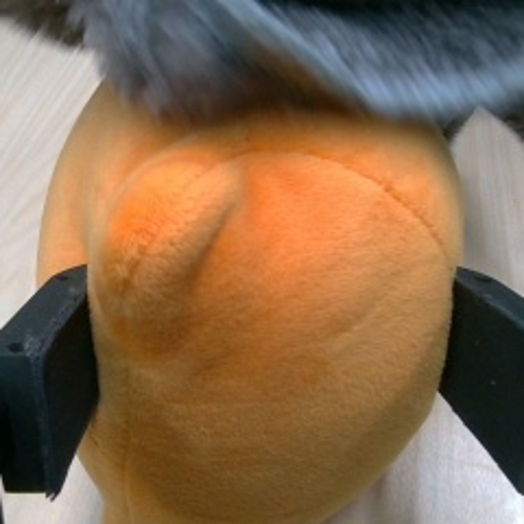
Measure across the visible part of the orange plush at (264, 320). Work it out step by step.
True size ≈ 6.1 cm
Opposite edges: (91, 302), (447, 339)
Size in the image = √((447 − 91)² + (339 − 302)²) = 358 px
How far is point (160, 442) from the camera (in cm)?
7.7
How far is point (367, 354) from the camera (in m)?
0.073
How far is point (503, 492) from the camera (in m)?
0.130
